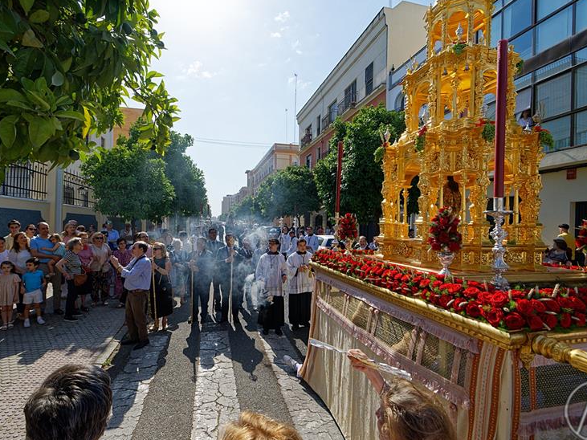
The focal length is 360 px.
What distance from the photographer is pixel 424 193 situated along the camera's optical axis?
13.8ft

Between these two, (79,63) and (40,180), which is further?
(40,180)

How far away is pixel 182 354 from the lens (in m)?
5.80

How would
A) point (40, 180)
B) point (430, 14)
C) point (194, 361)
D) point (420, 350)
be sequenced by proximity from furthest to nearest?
point (40, 180), point (194, 361), point (430, 14), point (420, 350)

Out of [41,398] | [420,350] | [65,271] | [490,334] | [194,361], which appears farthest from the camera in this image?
[65,271]

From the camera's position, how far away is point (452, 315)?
2260 mm

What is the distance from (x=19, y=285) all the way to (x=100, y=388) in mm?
6718

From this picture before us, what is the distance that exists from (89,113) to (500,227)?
297 cm

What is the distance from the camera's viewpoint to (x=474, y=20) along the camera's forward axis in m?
4.70

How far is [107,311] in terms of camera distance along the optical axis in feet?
27.2

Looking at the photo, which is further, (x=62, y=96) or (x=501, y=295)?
(x=501, y=295)

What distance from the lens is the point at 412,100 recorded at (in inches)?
193

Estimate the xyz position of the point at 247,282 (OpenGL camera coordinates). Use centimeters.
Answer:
(-115, -155, -903)

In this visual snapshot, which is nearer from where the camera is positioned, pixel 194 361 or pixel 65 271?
pixel 194 361

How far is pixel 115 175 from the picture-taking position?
611 inches

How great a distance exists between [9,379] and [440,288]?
5.40 m

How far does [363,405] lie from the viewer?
3.23 metres

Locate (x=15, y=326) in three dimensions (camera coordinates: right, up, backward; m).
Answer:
(-5.30, -2.03, -6.80)

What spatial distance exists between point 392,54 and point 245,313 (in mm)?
18083

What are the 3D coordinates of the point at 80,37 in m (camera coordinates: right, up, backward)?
(-1.25, 1.07, -2.10)

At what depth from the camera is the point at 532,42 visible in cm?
1212

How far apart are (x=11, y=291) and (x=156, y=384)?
12.8 feet

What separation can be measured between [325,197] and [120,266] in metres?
12.0
